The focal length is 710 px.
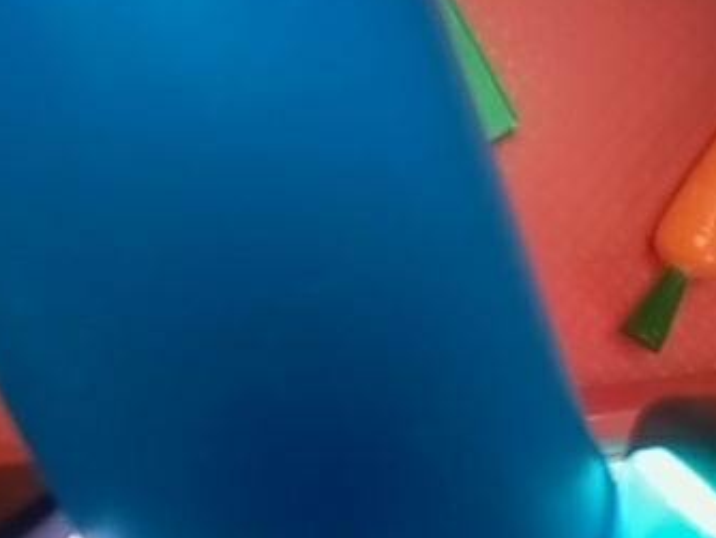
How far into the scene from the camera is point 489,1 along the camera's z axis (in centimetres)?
27.7

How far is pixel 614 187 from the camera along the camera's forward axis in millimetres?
279

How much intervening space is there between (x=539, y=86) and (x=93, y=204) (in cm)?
25.5

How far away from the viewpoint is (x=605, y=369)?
284 millimetres

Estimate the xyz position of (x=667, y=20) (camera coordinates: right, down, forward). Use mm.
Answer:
(124, -100, 274)

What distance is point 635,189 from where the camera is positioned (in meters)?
0.279

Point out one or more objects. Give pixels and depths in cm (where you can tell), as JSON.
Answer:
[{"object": "blue bottle", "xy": [198, 269], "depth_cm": 5.1}, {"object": "green block", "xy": [481, 71]}]

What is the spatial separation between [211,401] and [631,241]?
0.258m

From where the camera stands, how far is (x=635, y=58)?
0.276 meters

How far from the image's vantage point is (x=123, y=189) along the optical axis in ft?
0.162

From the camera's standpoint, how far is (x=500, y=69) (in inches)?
10.98

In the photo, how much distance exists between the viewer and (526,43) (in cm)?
27.8

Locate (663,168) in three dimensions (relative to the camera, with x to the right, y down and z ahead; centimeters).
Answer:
(12.3, -4.0, 27.8)
